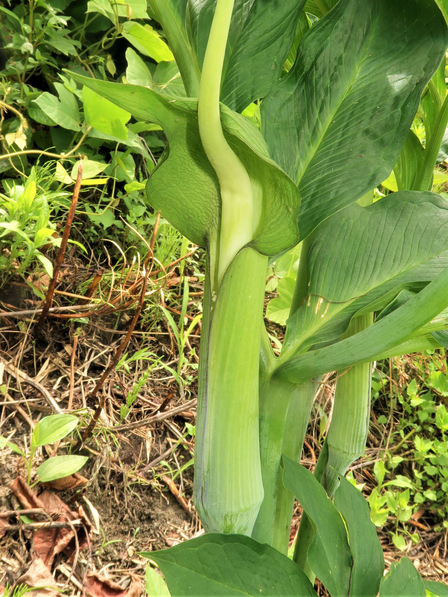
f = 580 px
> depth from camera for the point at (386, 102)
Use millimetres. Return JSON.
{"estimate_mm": 174}
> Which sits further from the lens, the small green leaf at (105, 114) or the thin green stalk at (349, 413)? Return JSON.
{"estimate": "small green leaf"}
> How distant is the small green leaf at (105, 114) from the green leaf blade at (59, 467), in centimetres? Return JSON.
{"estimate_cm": 16.4}
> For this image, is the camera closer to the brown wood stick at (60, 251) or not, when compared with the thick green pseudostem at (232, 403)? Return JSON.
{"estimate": false}
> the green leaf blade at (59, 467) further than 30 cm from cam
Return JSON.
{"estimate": false}
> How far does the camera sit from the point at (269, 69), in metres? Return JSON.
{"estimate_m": 0.169}
